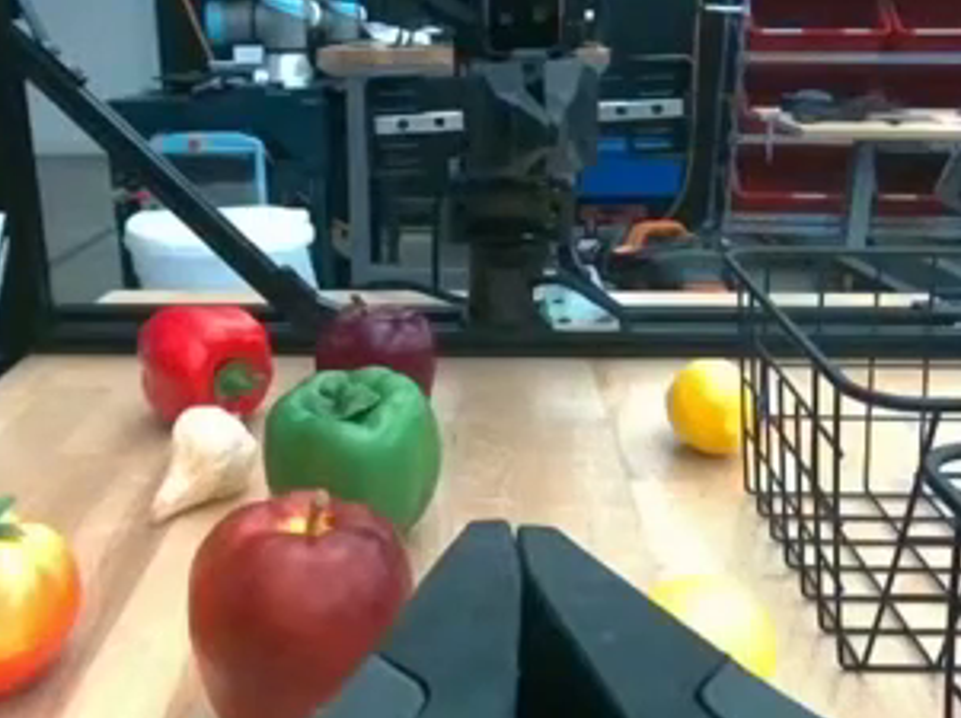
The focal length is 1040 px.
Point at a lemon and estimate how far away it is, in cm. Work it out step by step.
Position in the image: (719, 611)
Edge pixels: (675, 578), (778, 654)
Size in the image = sqrt((778 - 675)^2 + (654 - 578)^2) = 128 px
Actual size: about 4.2 cm
Depth = focal length * actual size / size in the image = 1040 * 4.2 / 128 = 34.1 cm
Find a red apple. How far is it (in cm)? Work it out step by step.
Position in the image: (301, 569)
Edge pixels: (204, 680), (374, 511)
Size in the image = sqrt((374 - 204)^2 + (680 - 511)^2) = 240 px
Actual size: about 7.7 cm
Depth = focal length * actual size / size in the image = 1040 * 7.7 / 240 = 33.4 cm
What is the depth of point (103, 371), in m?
0.74
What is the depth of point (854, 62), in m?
3.86
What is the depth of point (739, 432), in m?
0.57
